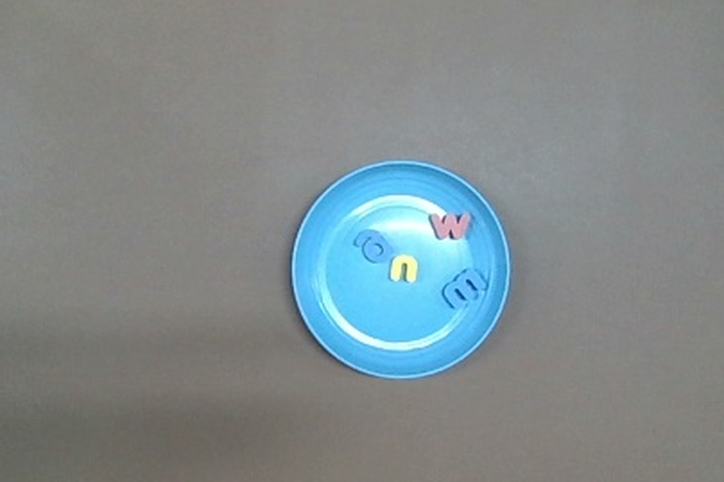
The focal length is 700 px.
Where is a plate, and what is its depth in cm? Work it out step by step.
Location: (400, 262)
Opposite edges: (293, 269), (509, 269)
Size in the image = 509 - 293 = 216 px
Real size ≈ 19.8 cm
Distance from the camera = focal length * real size / size in the image = 700 * 19.8 / 216 = 64.2 cm
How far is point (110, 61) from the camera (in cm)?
63.6
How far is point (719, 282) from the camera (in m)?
0.66
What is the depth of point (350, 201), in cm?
64.1
